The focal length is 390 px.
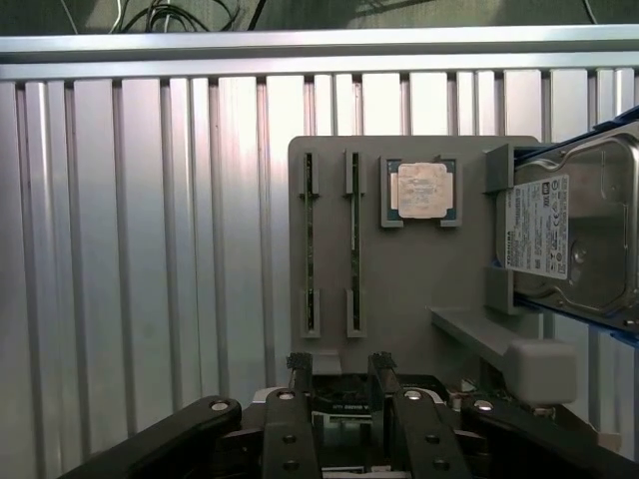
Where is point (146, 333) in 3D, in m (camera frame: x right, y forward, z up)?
(-0.145, 0.328, -0.075)

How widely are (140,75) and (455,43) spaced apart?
264 millimetres

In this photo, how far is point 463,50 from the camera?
1.079ft

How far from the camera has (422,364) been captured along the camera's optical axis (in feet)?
1.060

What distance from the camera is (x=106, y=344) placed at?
1.077 feet

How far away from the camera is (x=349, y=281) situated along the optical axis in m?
0.320

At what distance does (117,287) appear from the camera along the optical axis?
0.327m

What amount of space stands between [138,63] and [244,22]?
0.964 meters

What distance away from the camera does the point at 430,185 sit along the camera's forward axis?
1.007 feet

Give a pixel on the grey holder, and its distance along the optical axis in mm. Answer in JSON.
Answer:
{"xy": [419, 289], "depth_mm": 321}

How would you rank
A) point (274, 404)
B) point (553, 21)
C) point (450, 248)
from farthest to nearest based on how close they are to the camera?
point (553, 21) → point (450, 248) → point (274, 404)

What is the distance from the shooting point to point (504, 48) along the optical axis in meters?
0.329

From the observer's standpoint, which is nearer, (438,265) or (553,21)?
(438,265)

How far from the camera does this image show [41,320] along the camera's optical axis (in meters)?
0.328

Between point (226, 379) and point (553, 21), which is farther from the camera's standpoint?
point (553, 21)

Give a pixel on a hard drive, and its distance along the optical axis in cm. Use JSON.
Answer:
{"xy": [569, 234], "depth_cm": 22.4}

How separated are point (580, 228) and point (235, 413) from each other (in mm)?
209

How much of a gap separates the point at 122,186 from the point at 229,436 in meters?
0.288

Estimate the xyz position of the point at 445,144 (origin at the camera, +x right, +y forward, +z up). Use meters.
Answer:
(0.104, 0.320, 0.082)
